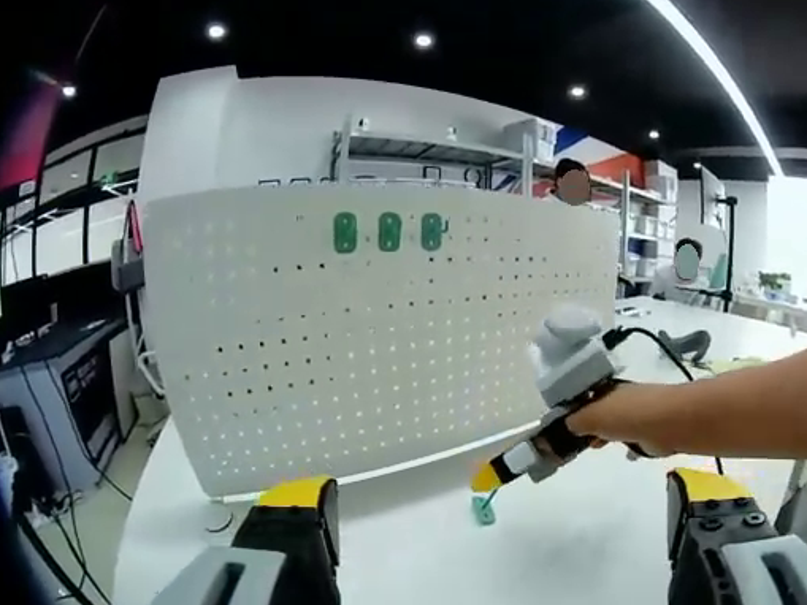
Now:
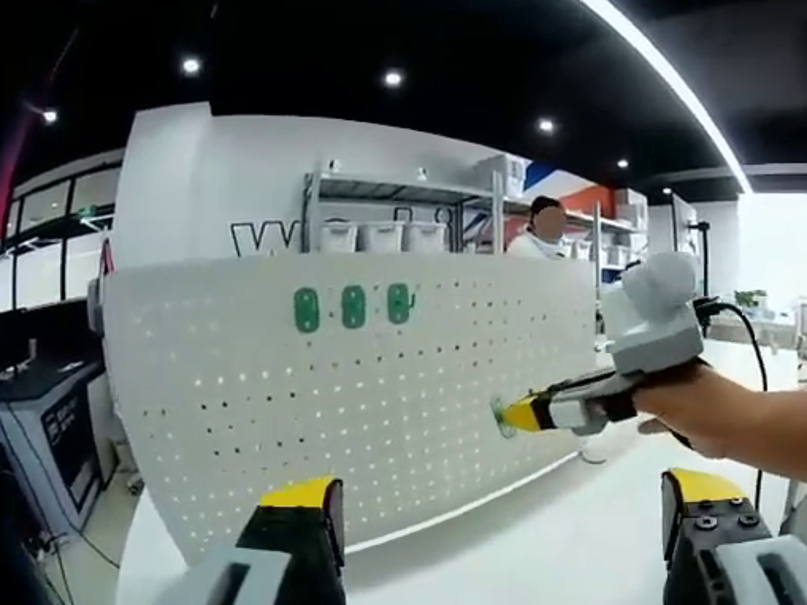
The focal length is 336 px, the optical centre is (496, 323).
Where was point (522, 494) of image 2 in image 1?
hidden
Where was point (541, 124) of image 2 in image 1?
[572, 90]
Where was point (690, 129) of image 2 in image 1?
[722, 106]
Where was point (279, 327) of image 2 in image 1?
[318, 248]
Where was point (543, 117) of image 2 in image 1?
[574, 84]
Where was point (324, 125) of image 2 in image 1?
[353, 86]
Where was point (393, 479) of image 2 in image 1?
[415, 403]
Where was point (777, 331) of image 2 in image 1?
[798, 315]
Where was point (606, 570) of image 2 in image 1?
[614, 510]
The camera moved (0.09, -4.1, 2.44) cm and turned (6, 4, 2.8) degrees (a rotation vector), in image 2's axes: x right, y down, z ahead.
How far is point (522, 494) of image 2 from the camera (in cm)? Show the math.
Same point in image 1: hidden, so can't triangulate
Depth ≈ 49.3 cm
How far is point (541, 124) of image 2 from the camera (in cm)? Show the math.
Same point in image 1: (572, 90)
Lens distortion: too large to triangulate
Depth ≈ 312.4 cm
